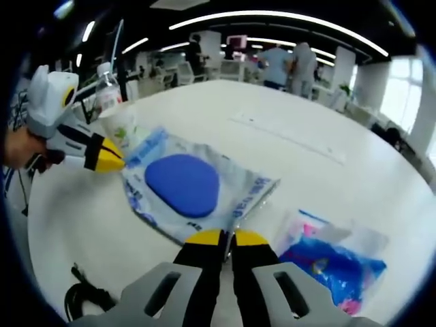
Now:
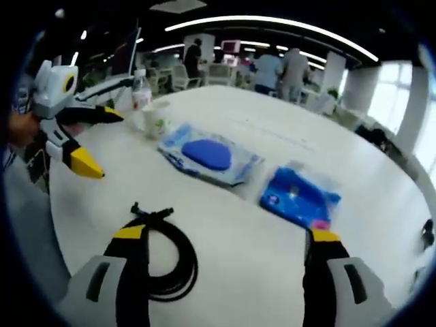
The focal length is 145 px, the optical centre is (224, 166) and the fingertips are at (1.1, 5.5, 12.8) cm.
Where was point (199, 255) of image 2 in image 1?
out of view
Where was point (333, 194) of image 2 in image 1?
[377, 261]
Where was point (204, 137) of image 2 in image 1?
[182, 150]
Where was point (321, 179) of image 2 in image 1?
[363, 239]
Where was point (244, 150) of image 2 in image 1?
[243, 169]
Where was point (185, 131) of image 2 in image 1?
[157, 140]
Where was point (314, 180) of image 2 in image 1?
[352, 243]
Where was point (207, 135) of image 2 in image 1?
[187, 146]
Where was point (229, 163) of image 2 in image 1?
[214, 202]
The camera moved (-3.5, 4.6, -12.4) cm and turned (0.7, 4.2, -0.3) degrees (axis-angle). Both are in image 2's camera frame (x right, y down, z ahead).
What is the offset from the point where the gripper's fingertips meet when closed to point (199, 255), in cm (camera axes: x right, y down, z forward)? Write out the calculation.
In image 1: out of view, so can't triangulate
Depth ≈ 14.8 cm
Right of the camera ≈ -3.0 cm
Down from the camera ≈ 10.8 cm
Offset = (right, down, depth) − fingertips = (-3.0, 10.8, 14.8) − (1.1, 5.5, 12.8) = (-4.1, 5.3, 2.0) cm
If I closed now, would that point be between the fingertips? no
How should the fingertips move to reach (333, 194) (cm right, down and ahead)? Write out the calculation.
In image 1: (377, 261)
Lens distortion: too large to triangulate
Depth ≈ 18.8 cm
Right of the camera ≈ 18.2 cm
Down from the camera ≈ 4.8 cm
Offset = (right, down, depth) − fingertips = (18.2, 4.8, 18.8) − (1.1, 5.5, 12.8) = (17.1, -0.7, 6.0) cm
If I closed now, would that point be between the fingertips? no
